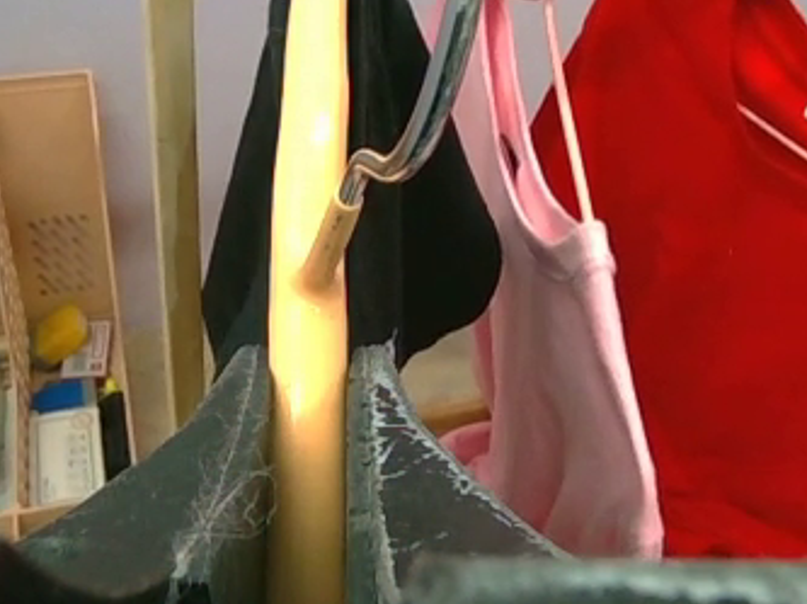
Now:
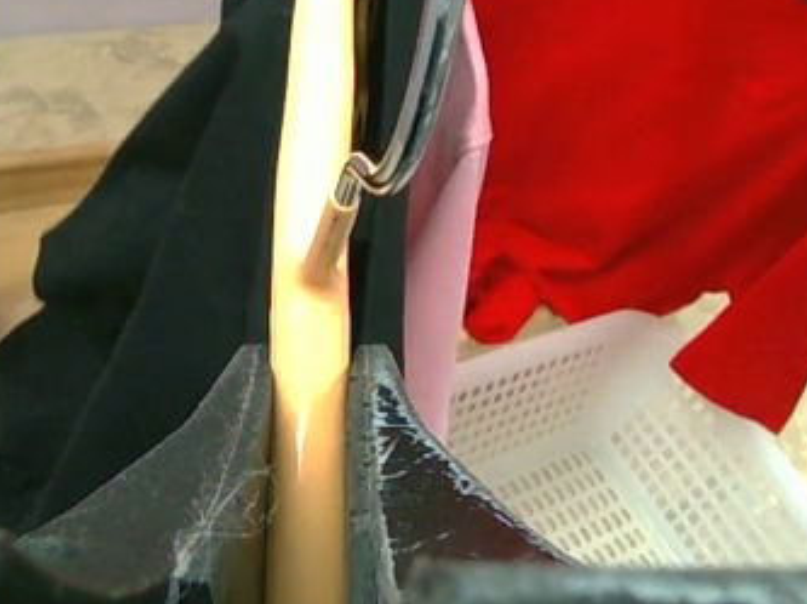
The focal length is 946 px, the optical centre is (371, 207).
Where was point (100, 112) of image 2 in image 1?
hidden
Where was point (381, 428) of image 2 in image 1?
on the gripper
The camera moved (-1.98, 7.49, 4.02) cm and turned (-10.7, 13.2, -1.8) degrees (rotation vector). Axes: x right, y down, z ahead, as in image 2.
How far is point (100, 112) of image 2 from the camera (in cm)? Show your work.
In image 1: hidden, so can't triangulate
Estimated depth ~ 79.6 cm
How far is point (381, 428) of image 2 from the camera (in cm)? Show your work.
In image 1: it moves with the camera, so can't triangulate
Estimated depth ~ 10.6 cm
